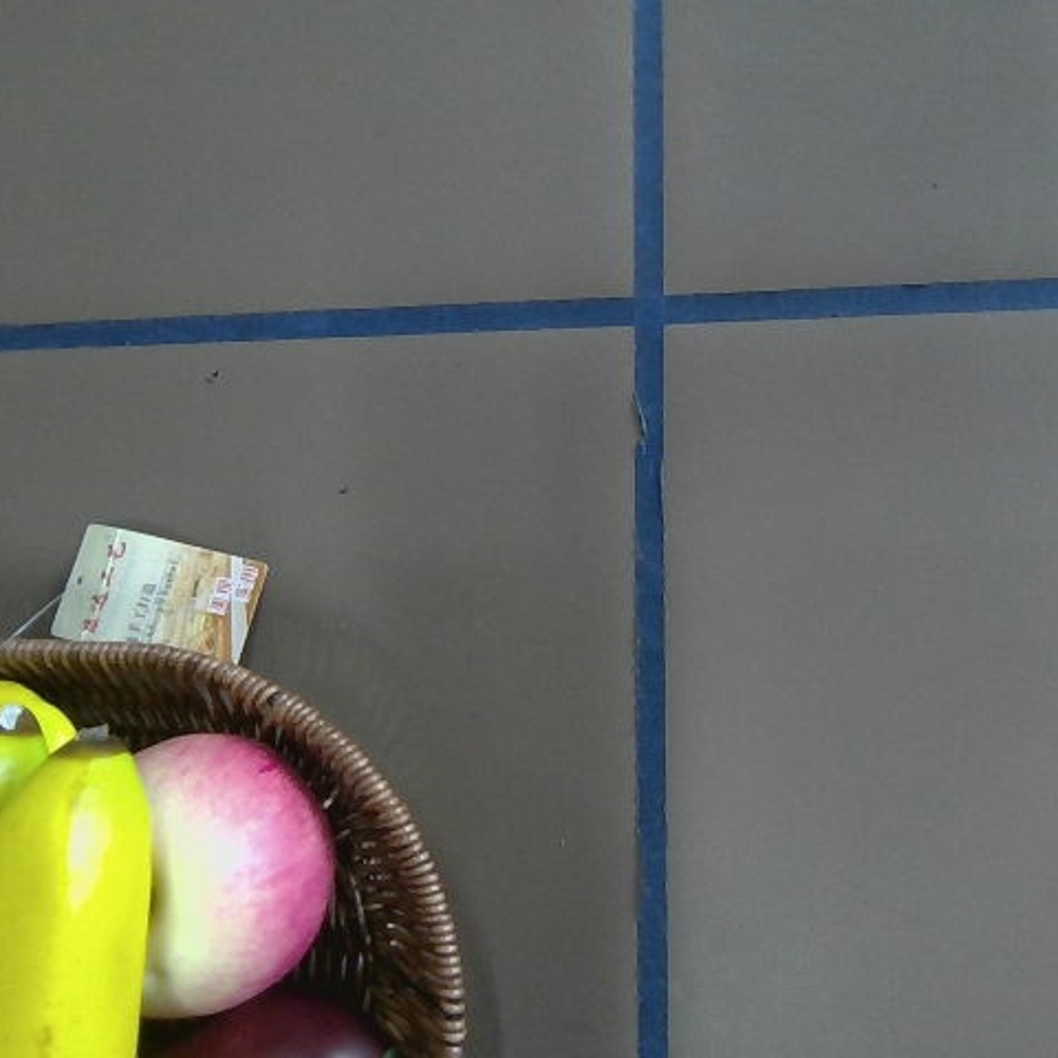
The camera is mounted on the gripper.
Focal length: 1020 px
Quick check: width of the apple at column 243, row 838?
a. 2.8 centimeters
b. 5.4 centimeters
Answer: b. 5.4 centimeters
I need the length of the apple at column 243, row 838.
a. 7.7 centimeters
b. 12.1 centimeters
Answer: a. 7.7 centimeters
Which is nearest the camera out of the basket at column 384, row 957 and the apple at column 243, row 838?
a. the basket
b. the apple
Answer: b. the apple
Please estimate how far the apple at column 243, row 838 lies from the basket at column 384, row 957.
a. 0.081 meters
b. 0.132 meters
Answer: a. 0.081 meters
